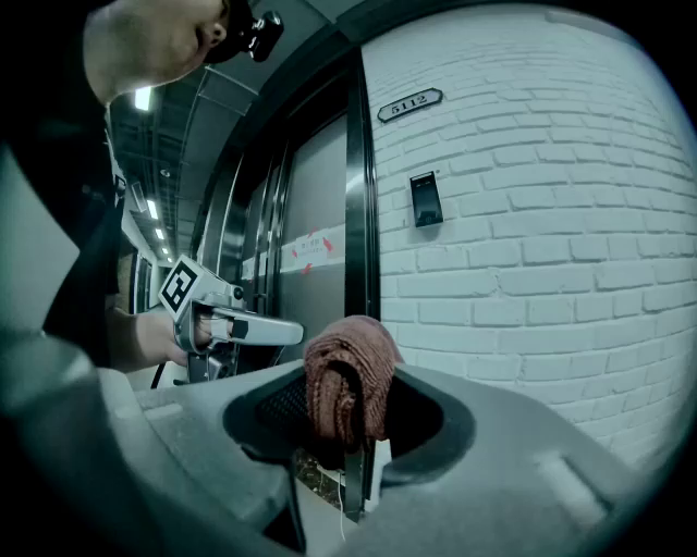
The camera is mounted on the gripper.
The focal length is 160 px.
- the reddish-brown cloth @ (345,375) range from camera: 2.6 inches
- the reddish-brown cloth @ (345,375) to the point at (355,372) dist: 0.2 inches
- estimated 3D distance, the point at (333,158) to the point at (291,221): 20.7 inches
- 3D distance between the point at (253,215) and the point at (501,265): 81.9 inches
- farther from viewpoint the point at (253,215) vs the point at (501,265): the point at (253,215)
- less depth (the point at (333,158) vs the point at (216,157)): the point at (333,158)
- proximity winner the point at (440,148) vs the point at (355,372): the point at (355,372)
